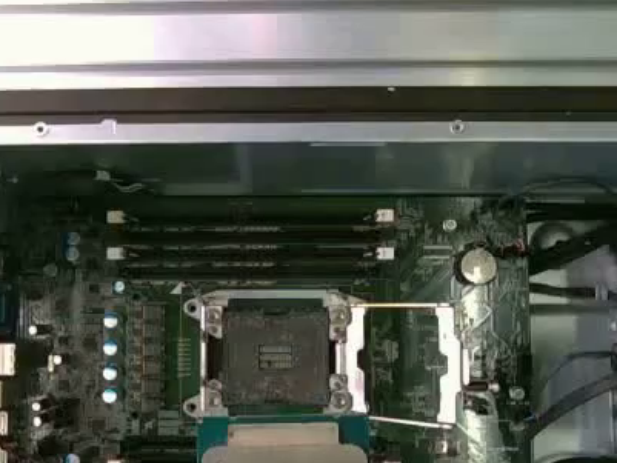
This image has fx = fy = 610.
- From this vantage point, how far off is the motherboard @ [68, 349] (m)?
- about 0.331 m
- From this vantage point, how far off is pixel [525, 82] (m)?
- about 0.386 m
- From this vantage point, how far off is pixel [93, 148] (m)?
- about 0.204 m
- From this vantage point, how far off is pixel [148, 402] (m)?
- about 0.326 m
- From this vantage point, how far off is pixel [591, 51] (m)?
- about 0.391 m
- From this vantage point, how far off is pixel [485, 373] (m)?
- about 0.348 m
